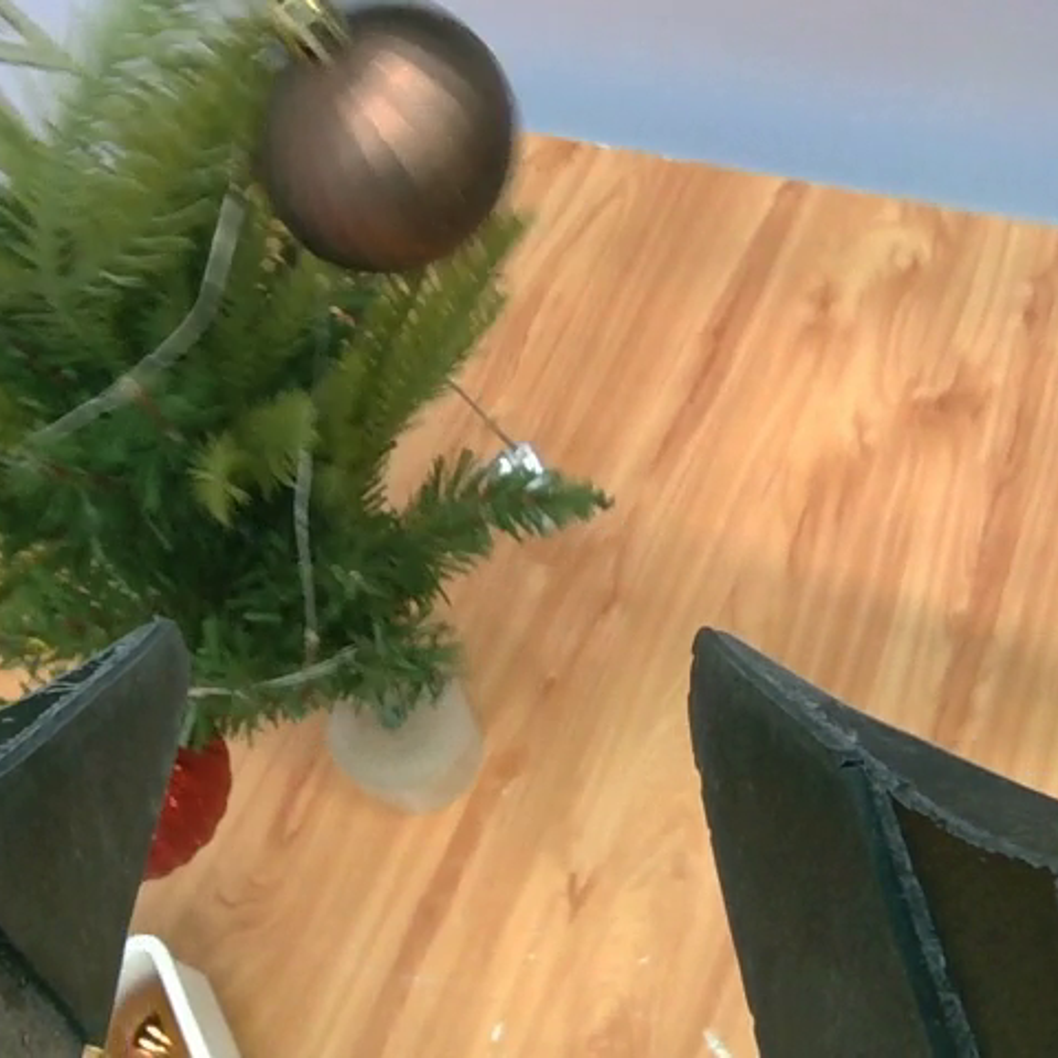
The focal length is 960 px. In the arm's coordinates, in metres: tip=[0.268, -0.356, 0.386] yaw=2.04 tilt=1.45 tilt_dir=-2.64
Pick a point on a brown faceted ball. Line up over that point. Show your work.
Brown faceted ball: at (389, 131)
Where the gripper would land: (618, 971)
Gap right in the image ≈ 0.002 m
Gap up in the image ≈ 0.071 m
Image right, in the arm's axes = (cos(yaw), sin(yaw)) = (cos(2.04), sin(2.04)) = (-0.452, 0.892)
Image up, in the arm's axes = (-sin(yaw), cos(yaw)) = (-0.892, -0.452)
Move = gap right * image right + gap up * image up = 0.002 * (-0.452, 0.892) + 0.071 * (-0.892, -0.452) = (-0.064, -0.030) m
Target = tip + move = (0.268, -0.356) + (-0.064, -0.030) = (0.204, -0.386) m
Distance to move = sqrt((-0.064)^2 + (-0.030)^2) = 0.071 m
Lined up to begin with (within 0.02 m)? 0.071 >= 0.02, so no
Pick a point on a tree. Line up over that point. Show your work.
Tree: at (155, 468)
Where the gripper would land: (618, 971)
Gap right in the image ≈ -0.072 m
Gap up in the image ≈ 0.063 m
Image right, in the arm's axes = (cos(yaw), sin(yaw)) = (cos(2.04), sin(2.04)) = (-0.452, 0.892)
Image up, in the arm's axes = (-sin(yaw), cos(yaw)) = (-0.892, -0.452)
Move = gap right * image right + gap up * image up = -0.072 * (-0.452, 0.892) + 0.063 * (-0.892, -0.452) = (-0.024, -0.093) m
Target = tip + move = (0.268, -0.356) + (-0.024, -0.093) = (0.244, -0.449) m
Distance to move = sqrt((-0.024)^2 + (-0.093)^2) = 0.096 m
Lined up to begin with (within 0.02 m)? 0.096 >= 0.02, so no
